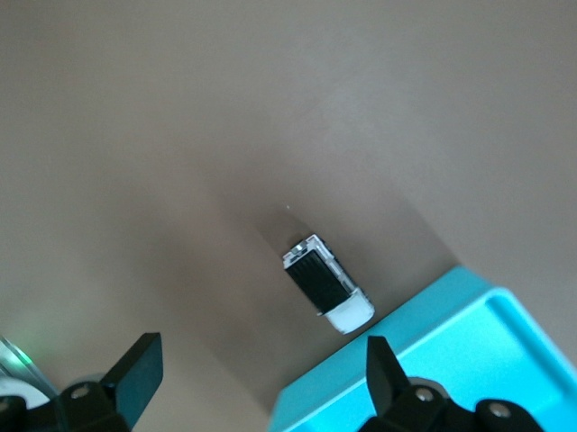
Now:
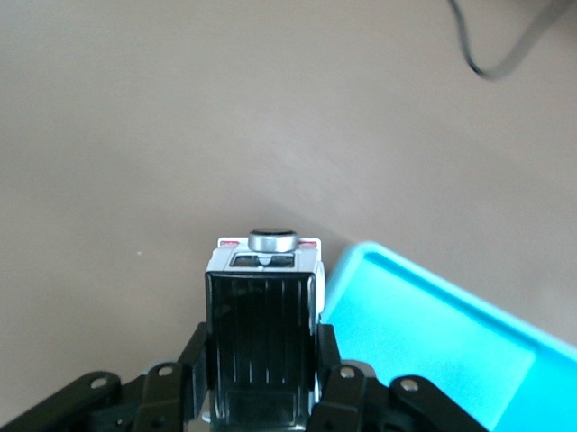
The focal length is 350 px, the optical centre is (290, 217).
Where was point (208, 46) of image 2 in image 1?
[419, 54]
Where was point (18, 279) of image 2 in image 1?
[184, 190]
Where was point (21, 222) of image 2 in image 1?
[201, 145]
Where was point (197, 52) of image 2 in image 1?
[407, 56]
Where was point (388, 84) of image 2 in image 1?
[557, 148]
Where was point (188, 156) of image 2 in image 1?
[361, 144]
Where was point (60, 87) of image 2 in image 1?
[274, 41]
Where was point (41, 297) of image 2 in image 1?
[198, 211]
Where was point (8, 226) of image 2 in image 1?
[190, 144]
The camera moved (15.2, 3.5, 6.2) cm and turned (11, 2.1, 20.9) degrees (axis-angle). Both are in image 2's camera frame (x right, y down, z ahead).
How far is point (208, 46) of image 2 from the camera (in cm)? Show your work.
In image 1: (419, 54)
Lens distortion: small
Without the rotation = (419, 54) rotated by (-11, -2.1, -20.9) degrees = (347, 101)
Parallax in x = 347 - 208 = 139 px
Pixels from centre = 347 - 290 = 57 px
Depth = (focal length * move right - pixels from centre * move ahead) / parallax = (350 * 15.2 - 57 * 6.2) / 139 = (5320 - 353.4) / 139 = 4966.6 / 139 = 35.7 cm
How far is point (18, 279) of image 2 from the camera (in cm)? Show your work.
In image 1: (184, 190)
Lens distortion: small
Without the rotation = (184, 190) rotated by (-11, -2.1, -20.9) degrees = (178, 299)
Parallax in x = 178 - 18 = 160 px
Pixels from centre = 178 - 290 = -112 px
Depth = (focal length * move right - pixels from centre * move ahead) / parallax = (350 * 15.2 - (-112) * 6.2) / 160 = (5320 - (-694.4)) / 160 = 6014.4 / 160 = 37.6 cm
